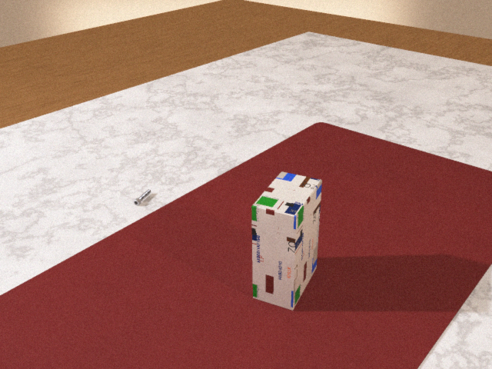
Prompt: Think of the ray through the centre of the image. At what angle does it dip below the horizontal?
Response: 30°

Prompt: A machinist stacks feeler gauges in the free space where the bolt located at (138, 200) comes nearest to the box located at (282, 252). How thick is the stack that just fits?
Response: 18 centimetres

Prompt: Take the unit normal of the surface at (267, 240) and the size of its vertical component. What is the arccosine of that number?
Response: 90°

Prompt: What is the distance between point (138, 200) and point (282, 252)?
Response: 23 centimetres

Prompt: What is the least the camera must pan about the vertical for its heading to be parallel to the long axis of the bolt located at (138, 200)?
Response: 23°

